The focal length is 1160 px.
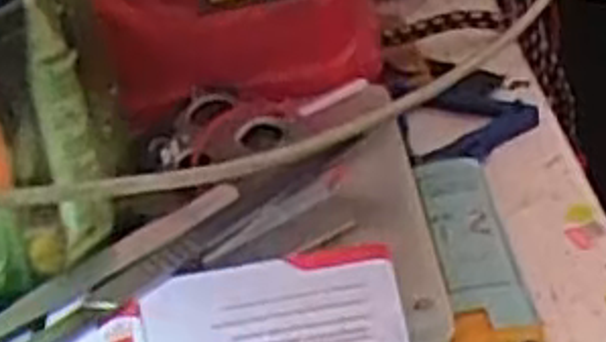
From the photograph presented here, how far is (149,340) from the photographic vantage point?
0.878 ft

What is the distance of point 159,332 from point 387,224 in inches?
2.59

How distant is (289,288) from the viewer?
274 mm

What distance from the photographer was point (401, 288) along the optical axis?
27.2cm

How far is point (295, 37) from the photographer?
33.1cm

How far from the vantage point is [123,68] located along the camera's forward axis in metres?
0.337

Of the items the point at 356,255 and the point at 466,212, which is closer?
the point at 356,255

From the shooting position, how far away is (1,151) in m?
0.264

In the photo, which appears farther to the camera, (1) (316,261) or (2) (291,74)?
(2) (291,74)

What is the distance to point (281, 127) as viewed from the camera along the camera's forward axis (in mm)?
327

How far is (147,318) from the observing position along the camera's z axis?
27.4 cm

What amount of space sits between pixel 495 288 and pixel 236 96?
0.097m

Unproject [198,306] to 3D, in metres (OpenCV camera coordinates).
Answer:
(-0.025, 0.032, 0.275)

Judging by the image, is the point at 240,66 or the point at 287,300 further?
the point at 240,66

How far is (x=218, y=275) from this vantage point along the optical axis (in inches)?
11.10

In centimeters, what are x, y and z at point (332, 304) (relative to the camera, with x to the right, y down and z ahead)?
(0.7, 3.1, 26.9)

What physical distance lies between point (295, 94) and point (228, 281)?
0.082m

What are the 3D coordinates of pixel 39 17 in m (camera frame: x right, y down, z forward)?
(-0.060, -0.035, 0.263)

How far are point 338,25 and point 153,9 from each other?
54 mm

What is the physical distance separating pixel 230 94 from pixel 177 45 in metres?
0.021

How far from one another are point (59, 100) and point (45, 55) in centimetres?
1.2
